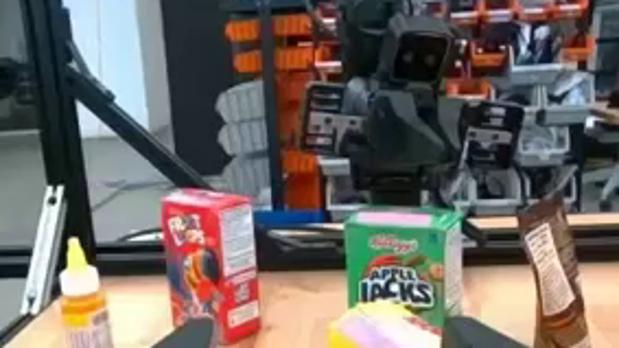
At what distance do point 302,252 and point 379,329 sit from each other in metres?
0.47

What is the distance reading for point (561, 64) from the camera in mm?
2224

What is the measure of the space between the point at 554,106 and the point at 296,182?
3.369 ft

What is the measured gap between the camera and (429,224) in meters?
0.49

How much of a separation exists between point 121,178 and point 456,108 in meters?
3.98

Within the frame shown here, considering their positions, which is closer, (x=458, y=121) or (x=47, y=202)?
(x=458, y=121)

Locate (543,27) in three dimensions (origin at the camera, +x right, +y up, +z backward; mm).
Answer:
(707, 441, -2245)

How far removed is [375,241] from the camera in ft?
1.65

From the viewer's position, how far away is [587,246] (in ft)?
2.46

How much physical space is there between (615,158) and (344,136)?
13.036 ft

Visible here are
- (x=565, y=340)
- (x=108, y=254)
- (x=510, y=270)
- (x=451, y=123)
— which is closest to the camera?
(x=565, y=340)

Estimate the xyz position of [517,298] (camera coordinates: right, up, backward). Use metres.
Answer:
(0.191, -0.116, -0.661)

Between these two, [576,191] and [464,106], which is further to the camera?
[576,191]

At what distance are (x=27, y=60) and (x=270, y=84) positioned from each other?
1881 millimetres

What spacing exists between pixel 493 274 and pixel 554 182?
1.70m

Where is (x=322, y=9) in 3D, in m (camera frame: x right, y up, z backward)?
(0.039, 0.543, -2.418)

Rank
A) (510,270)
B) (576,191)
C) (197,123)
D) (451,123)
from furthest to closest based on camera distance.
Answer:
(197,123)
(576,191)
(510,270)
(451,123)

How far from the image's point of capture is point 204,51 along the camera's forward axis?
445.7cm

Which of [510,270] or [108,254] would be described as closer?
[510,270]

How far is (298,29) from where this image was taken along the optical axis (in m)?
2.54

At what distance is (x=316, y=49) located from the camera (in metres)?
2.45

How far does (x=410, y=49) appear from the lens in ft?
1.90

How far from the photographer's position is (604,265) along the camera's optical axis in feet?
2.40
